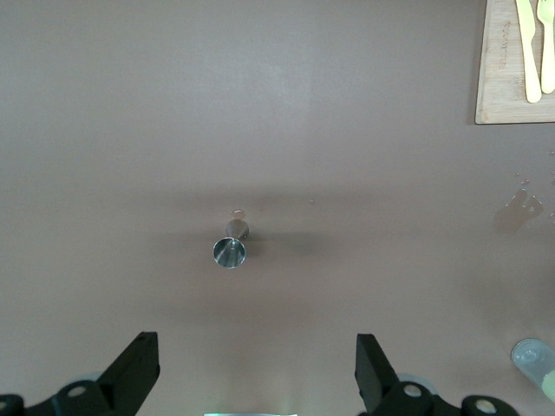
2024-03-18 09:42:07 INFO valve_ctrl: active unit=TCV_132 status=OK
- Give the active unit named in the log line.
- TCV_132
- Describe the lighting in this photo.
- The light is soft and fairly dim, with a faint glare on the upper part of the surface.
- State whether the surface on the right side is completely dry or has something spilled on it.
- It has a small puddle and a few droplets of liquid on it.
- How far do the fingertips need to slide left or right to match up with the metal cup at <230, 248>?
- Left 6.4 cm.
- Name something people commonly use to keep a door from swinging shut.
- A doorstop
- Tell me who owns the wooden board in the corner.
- Can't tell from the photo
